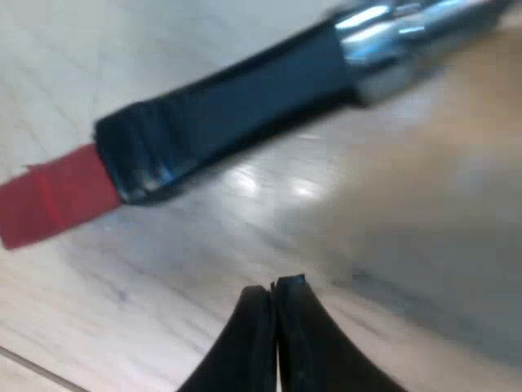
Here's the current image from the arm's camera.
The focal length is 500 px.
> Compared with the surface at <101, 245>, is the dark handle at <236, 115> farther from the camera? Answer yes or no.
no
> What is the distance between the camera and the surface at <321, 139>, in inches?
around 5.6in
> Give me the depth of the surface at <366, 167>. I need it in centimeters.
around 14.0cm
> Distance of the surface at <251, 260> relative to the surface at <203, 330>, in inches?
around 1.3in
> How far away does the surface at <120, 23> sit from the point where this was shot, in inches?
around 6.1in
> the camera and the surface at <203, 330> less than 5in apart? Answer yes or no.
no
